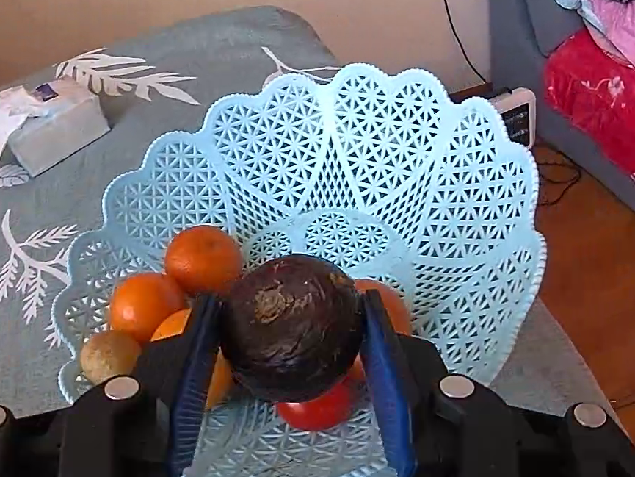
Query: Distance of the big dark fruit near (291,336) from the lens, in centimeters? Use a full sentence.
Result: Along the camera's viewing axis, the big dark fruit near (291,336) is 10.6 centimeters out.
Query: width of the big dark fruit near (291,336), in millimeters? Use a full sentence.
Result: The big dark fruit near (291,336) measures 35 millimeters across.
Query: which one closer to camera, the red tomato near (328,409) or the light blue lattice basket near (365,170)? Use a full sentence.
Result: In this photo, of the red tomato near (328,409) and the light blue lattice basket near (365,170), the one closer to the camera is the red tomato.
